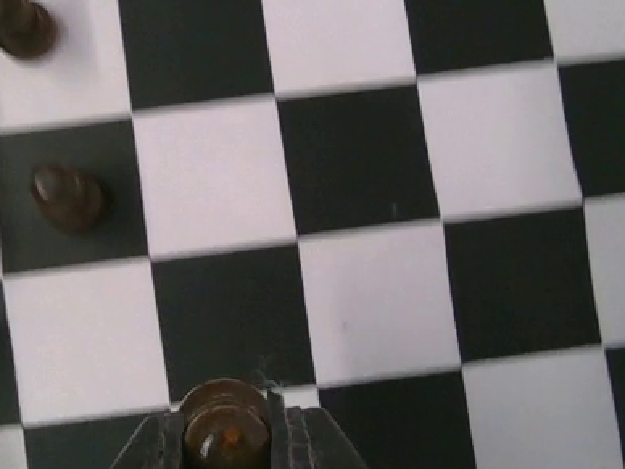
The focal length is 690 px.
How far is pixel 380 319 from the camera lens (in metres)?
0.18

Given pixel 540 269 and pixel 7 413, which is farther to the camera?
pixel 540 269

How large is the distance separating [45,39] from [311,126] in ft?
0.23

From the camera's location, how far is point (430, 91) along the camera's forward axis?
0.601ft

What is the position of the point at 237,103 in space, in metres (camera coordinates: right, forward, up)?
(-0.020, 0.176, 0.034)

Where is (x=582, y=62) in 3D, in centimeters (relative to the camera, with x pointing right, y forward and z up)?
(7.0, 18.9, 4.5)

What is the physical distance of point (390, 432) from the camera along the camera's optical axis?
17.9 cm

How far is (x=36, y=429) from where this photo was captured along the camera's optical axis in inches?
6.53

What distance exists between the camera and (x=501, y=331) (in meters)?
0.18

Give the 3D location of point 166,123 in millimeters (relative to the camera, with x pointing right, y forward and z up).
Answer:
(-37, 173, 28)

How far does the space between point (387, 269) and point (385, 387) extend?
0.03 m

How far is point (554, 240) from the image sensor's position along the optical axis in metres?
0.19

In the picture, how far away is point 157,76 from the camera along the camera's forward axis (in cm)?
17.3

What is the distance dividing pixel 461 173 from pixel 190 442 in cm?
11.8

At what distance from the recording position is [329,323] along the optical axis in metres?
0.18

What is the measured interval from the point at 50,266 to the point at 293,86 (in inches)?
3.03

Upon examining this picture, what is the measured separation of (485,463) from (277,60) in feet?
0.38

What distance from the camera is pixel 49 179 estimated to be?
0.14 meters

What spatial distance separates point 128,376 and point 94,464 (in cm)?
2.3
